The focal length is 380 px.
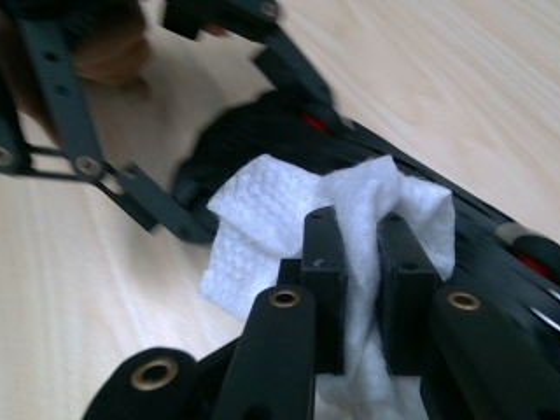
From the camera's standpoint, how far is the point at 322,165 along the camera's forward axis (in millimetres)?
137

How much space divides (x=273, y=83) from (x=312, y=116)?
0.083ft

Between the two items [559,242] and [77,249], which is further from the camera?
[77,249]

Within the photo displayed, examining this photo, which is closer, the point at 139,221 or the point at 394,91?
the point at 139,221

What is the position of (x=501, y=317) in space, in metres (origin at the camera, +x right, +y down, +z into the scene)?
(0.035, 0.017, 0.057)

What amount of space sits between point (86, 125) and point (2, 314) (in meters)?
0.089

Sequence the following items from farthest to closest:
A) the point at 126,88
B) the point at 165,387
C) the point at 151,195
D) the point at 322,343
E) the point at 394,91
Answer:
the point at 126,88 → the point at 394,91 → the point at 151,195 → the point at 322,343 → the point at 165,387

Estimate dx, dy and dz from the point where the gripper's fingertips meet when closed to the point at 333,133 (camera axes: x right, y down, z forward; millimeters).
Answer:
(2, -35, 32)

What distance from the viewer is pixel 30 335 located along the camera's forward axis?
5.94 inches

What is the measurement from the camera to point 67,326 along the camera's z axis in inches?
5.94

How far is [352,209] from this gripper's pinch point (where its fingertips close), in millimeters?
26

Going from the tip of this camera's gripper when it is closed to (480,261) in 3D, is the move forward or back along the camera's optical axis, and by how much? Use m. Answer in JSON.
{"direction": "back", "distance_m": 0.020}

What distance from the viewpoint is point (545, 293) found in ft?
0.291

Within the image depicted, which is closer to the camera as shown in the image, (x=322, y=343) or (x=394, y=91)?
(x=322, y=343)

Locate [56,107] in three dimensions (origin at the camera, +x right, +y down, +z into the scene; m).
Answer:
(-0.067, -0.031, 0.120)

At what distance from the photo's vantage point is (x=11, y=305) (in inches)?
6.22

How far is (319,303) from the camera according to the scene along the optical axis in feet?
0.233

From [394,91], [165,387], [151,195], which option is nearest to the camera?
[165,387]

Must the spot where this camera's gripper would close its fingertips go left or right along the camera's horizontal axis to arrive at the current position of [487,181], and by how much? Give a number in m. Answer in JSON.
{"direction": "right", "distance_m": 0.074}

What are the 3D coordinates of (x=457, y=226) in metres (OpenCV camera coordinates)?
(0.046, 0.004, 0.095)

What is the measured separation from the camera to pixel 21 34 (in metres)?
0.124

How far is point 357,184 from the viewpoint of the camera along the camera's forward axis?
0.088m

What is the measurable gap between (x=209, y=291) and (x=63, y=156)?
6.9 cm

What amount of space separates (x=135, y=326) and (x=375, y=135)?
0.115m

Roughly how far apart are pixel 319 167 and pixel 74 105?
80mm

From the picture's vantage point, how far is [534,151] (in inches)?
6.60
